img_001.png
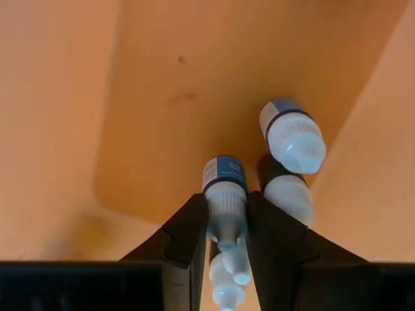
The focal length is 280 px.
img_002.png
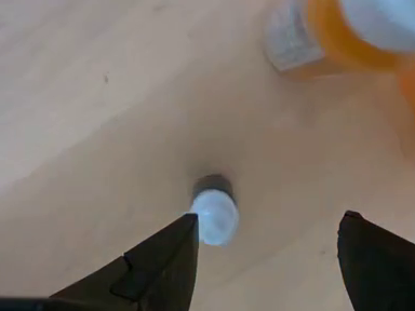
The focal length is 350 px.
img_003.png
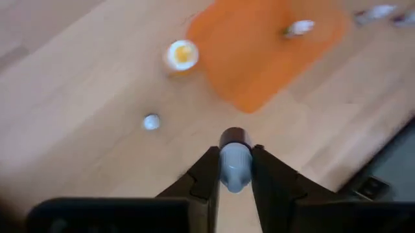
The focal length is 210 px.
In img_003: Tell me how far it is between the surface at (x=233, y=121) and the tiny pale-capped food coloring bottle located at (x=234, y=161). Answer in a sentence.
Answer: The actual distance between the surface at (x=233, y=121) and the tiny pale-capped food coloring bottle located at (x=234, y=161) is close to 226 millimeters.
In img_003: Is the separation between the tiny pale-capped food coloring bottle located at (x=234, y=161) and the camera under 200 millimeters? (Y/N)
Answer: Y
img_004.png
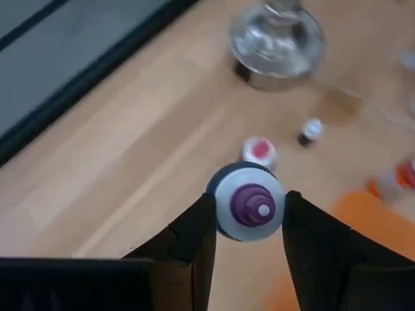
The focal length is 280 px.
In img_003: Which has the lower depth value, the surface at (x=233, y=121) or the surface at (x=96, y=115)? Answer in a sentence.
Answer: Of the surface at (x=233, y=121) and the surface at (x=96, y=115), the shallower in depth is the surface at (x=96, y=115).
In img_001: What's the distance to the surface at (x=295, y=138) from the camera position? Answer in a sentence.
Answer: The surface at (x=295, y=138) sits 89 millimeters from the camera.
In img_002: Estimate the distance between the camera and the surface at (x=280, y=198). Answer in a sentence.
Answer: Relative to the camera, the surface at (x=280, y=198) sits at a depth of 158 millimeters.
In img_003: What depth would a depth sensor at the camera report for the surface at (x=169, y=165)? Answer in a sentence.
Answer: From where the picture was taken, the surface at (x=169, y=165) is about 302 millimeters away.
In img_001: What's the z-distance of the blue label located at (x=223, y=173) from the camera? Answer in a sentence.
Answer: Seen from the camera, the blue label located at (x=223, y=173) lies at a depth of 107 millimeters.
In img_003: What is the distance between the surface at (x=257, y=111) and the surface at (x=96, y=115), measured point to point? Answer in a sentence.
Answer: Between the surface at (x=257, y=111) and the surface at (x=96, y=115), the distance is 227 millimeters.
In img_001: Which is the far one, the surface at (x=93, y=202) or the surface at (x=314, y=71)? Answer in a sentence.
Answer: Between the surface at (x=93, y=202) and the surface at (x=314, y=71), the more distant from the lens is the surface at (x=93, y=202).
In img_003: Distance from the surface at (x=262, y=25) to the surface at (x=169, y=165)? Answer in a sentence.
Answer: The surface at (x=169, y=165) and the surface at (x=262, y=25) sit about 245 millimeters from each other.
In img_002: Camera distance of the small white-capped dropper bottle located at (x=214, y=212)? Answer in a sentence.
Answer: The picture puts the small white-capped dropper bottle located at (x=214, y=212) at a depth of 135 millimeters.
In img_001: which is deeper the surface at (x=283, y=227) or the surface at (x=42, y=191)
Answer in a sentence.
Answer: Measured from the camera, the farther of the surface at (x=283, y=227) and the surface at (x=42, y=191) is the surface at (x=42, y=191).
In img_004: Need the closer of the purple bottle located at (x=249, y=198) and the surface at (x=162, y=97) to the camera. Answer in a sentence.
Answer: Of the purple bottle located at (x=249, y=198) and the surface at (x=162, y=97), nearest the camera position is the purple bottle located at (x=249, y=198).
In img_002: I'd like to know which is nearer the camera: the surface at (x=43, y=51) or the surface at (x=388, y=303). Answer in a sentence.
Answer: Comparing the surface at (x=43, y=51) with the surface at (x=388, y=303), the nearer to the camera is the surface at (x=388, y=303).
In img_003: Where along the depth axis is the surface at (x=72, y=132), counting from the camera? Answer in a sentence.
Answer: Seen from the camera, the surface at (x=72, y=132) lies at a depth of 262 millimeters.
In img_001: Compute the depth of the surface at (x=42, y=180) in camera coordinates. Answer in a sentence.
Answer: Measured from the camera, the surface at (x=42, y=180) is 146 millimeters away.
